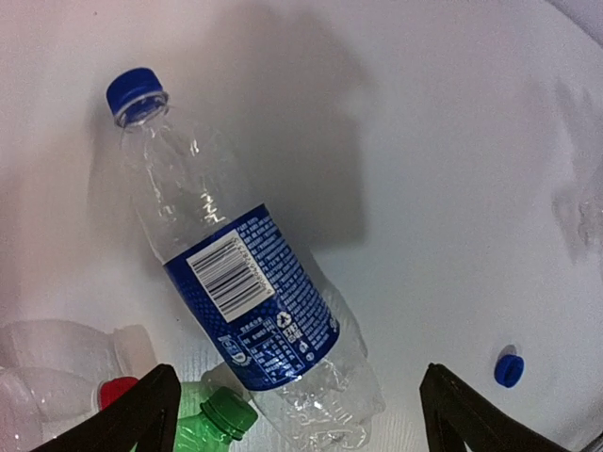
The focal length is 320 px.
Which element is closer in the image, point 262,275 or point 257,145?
point 262,275

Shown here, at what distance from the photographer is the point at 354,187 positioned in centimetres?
20.4

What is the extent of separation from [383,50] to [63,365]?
12.54 inches

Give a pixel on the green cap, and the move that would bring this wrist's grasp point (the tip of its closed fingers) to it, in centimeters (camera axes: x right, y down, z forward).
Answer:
(229,411), offset (-3.9, 5.4, 6.2)

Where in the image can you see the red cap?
(118, 388)

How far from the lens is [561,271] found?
25.7 centimetres

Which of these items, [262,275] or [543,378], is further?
[543,378]

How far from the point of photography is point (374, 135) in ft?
0.69

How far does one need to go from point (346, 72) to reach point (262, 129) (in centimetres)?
7.5

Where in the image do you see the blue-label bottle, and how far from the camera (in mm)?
[250,282], 133 mm

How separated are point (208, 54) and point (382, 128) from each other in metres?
0.13

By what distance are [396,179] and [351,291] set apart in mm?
81

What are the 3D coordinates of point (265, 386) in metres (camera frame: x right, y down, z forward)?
(-0.016, 0.078, 0.137)

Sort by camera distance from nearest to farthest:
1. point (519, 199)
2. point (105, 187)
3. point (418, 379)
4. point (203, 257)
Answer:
point (203, 257), point (105, 187), point (418, 379), point (519, 199)

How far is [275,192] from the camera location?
192mm

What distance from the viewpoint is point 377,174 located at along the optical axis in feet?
0.69

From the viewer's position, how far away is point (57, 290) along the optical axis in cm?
15.7

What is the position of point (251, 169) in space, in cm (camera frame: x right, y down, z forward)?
(-2.9, -3.0, 19.0)

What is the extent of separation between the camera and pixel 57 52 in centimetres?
16.0

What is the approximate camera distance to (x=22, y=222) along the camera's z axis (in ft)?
0.50
